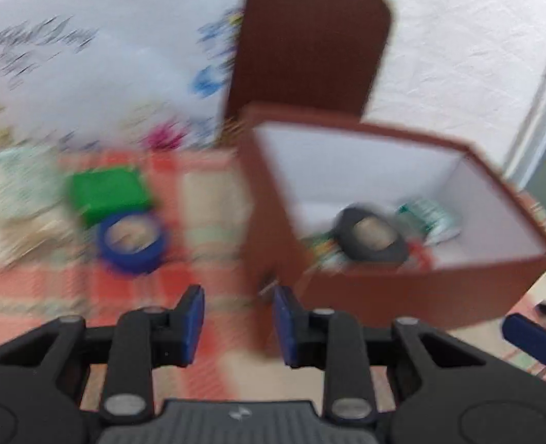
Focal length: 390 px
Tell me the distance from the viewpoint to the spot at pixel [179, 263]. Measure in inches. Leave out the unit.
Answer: 12.0
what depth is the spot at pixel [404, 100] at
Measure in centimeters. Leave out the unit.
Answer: 55.8
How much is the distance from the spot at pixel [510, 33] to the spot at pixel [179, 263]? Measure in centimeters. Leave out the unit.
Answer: 68.1
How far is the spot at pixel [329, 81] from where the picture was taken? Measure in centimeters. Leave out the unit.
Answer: 46.7
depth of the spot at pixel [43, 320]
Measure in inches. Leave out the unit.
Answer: 8.8
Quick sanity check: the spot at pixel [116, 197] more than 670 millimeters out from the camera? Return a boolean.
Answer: False
